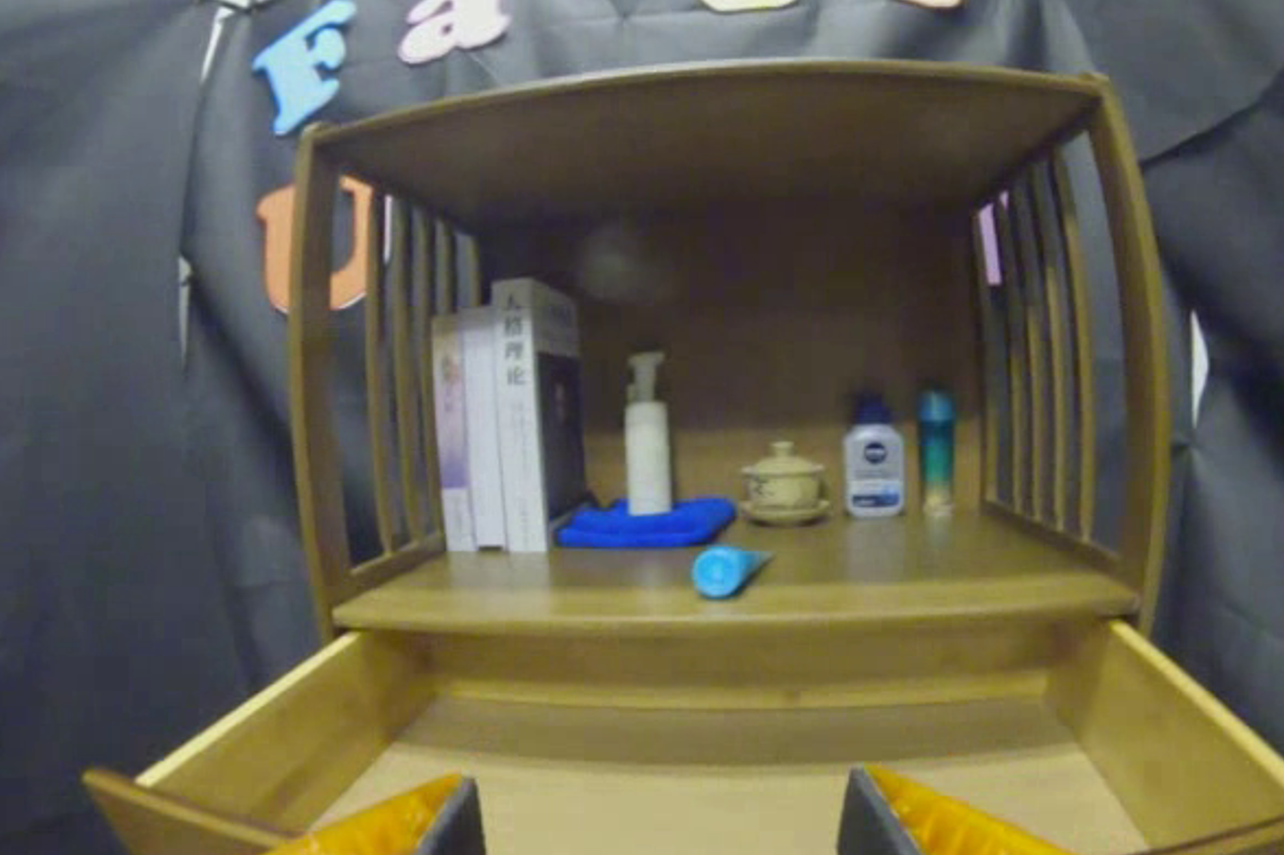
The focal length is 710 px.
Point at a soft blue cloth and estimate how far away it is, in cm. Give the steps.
Pixel: (600, 528)
Opposite edges: (558, 534), (732, 518)
Size in the image = sqrt((732 - 558)^2 + (534 - 518)^2) = 175 px
Real size ≈ 16.6 cm
Distance from the camera = focal length * real size / size in the image = 710 * 16.6 / 175 = 67.3 cm
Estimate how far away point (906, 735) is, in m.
0.443
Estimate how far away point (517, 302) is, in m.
0.593
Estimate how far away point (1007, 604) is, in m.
0.397
